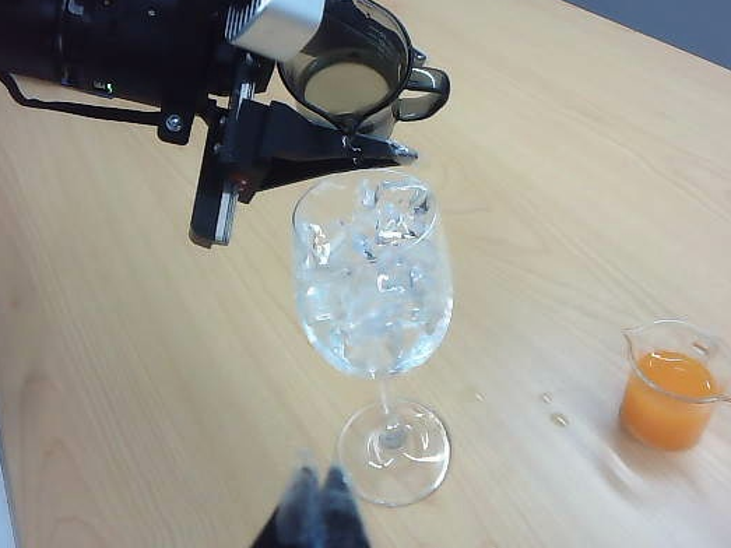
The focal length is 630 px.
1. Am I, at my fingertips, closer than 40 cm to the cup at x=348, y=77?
Yes.
